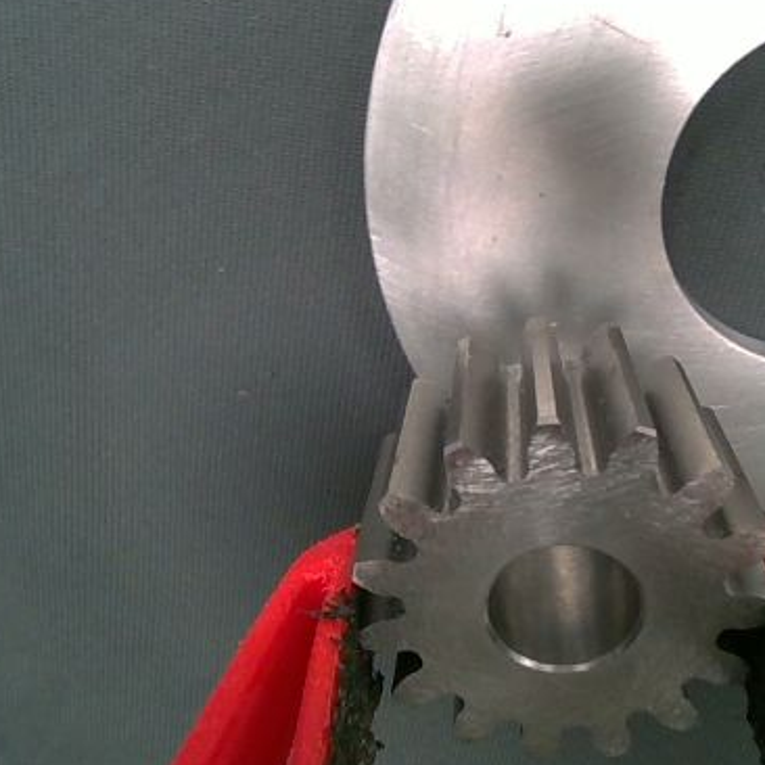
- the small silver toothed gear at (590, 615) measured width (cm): 3.9
